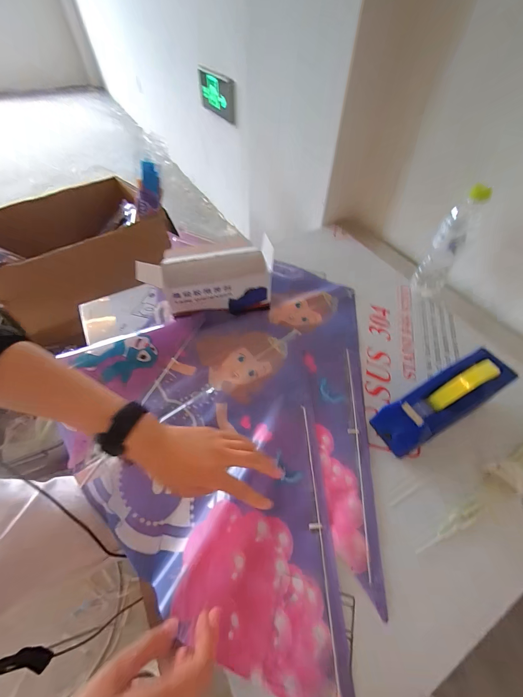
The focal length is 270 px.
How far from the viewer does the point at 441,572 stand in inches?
13.35

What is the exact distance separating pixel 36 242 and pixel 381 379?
129.6 centimetres

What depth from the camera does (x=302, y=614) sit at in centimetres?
31.6

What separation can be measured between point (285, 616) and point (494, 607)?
0.24m

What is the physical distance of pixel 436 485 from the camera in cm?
39.6

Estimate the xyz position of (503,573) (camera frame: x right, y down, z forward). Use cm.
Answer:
(29.7, 27.6, 33.3)

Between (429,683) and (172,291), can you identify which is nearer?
(429,683)

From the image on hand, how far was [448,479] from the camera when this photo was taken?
0.40 meters

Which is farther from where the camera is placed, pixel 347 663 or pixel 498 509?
pixel 498 509

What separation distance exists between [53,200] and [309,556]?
1423 millimetres

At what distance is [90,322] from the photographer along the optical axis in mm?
597

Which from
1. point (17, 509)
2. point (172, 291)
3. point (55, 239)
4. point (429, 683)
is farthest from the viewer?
point (55, 239)

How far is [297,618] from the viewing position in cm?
31.4

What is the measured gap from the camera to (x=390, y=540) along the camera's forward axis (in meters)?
0.36

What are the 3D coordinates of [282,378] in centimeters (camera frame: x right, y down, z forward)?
(3.9, 5.5, 50.0)

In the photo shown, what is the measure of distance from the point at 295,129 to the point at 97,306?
43.59 inches

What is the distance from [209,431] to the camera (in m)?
0.35

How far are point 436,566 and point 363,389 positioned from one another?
0.26 m

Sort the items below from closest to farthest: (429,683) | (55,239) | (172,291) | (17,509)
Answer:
(429,683), (17,509), (172,291), (55,239)

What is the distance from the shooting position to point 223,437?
0.35 metres

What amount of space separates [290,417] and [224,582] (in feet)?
0.76

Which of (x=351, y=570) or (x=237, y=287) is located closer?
(x=351, y=570)

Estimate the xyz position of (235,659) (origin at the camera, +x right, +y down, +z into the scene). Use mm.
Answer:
(-29, 336, 293)
